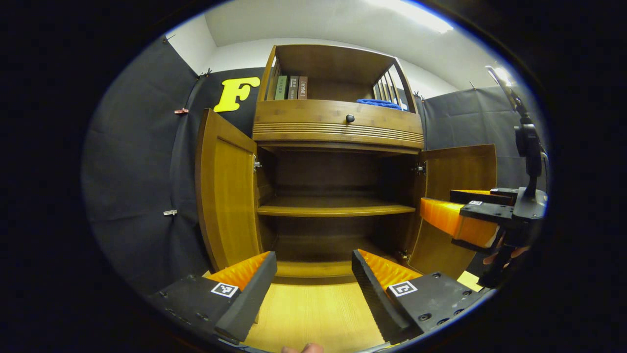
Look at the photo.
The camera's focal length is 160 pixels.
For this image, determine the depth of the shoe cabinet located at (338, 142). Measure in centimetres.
44.1 cm.

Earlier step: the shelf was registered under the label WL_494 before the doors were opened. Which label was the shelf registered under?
The shelf was registered under the label WL_494.

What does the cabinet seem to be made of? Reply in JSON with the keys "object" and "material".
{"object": "cabinet", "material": "wood"}

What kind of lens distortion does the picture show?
Fisheye, with a dark circular border

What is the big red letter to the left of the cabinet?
It's an F, but yellow, not red

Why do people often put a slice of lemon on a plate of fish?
Its sour juice brightens the flavour and cuts the fishy taste.

